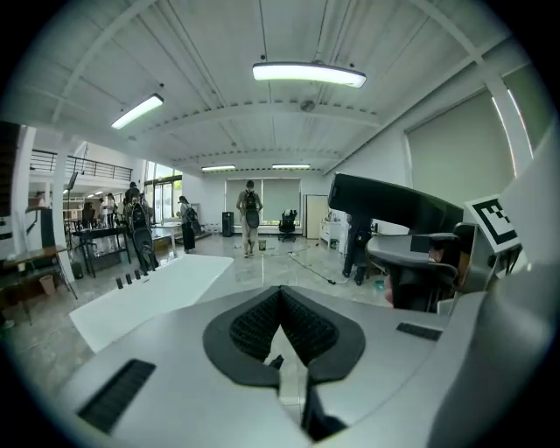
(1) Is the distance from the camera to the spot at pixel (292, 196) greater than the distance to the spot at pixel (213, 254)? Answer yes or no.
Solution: Yes.
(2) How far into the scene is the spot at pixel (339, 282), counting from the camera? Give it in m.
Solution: About 1.93 metres.
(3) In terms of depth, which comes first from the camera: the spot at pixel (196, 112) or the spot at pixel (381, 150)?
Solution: The spot at pixel (196, 112).
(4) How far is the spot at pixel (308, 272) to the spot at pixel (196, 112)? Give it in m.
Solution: About 3.42 metres.
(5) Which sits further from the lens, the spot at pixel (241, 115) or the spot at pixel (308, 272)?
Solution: The spot at pixel (308, 272).
